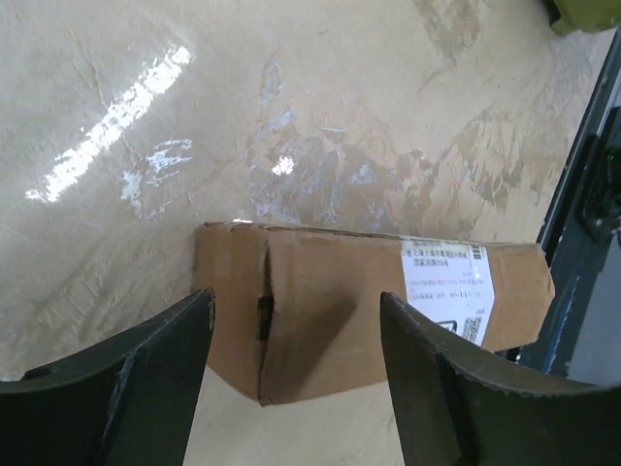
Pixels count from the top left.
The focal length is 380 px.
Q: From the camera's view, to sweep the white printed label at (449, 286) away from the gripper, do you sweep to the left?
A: No
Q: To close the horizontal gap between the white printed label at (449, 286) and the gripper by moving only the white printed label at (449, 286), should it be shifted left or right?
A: Left
